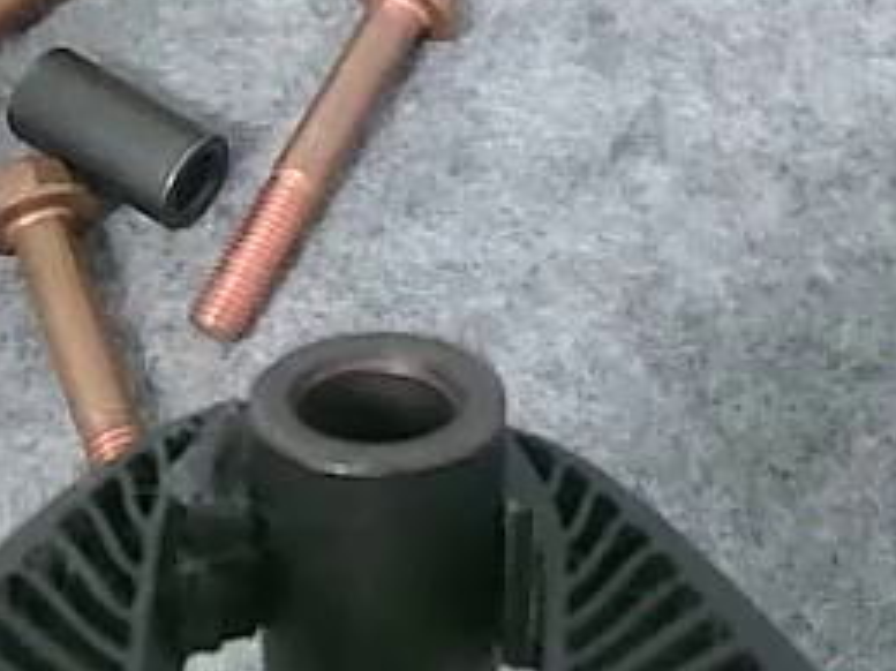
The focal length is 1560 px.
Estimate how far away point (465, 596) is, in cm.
12.0
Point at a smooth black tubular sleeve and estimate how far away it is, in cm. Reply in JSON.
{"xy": [70, 108], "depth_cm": 26.0}
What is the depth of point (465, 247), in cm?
26.4
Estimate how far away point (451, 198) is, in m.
0.268
